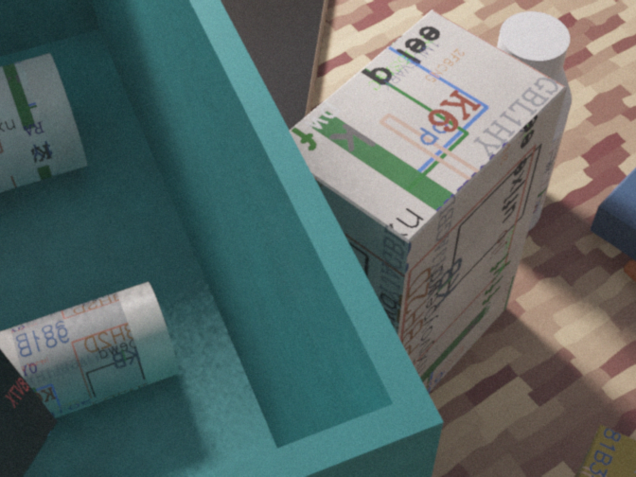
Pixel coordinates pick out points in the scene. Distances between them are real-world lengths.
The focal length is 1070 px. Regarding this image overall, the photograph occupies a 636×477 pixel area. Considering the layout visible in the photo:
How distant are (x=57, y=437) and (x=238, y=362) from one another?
8.8 centimetres

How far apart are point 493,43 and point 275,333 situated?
12.37 inches

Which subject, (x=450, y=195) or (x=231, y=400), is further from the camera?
(x=231, y=400)

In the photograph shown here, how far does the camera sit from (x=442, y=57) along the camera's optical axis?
1.337 ft

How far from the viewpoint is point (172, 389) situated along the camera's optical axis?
497 millimetres

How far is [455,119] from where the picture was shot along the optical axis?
389mm

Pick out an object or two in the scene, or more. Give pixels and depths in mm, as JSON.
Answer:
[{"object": "box", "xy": [435, 180], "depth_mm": 373}]

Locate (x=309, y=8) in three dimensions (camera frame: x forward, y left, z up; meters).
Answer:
(0.637, 0.005, 0.136)

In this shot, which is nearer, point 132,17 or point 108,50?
point 132,17

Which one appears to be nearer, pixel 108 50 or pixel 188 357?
pixel 188 357

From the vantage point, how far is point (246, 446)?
1.578 ft

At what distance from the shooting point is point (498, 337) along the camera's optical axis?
1.695 feet

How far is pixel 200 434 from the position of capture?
48.4 cm

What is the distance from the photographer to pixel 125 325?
46.7 cm

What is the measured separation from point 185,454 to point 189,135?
0.483ft

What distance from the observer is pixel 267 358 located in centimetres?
42.0

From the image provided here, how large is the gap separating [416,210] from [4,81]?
10.11 inches

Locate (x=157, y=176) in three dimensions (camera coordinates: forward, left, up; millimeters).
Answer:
(570, 85, 33)
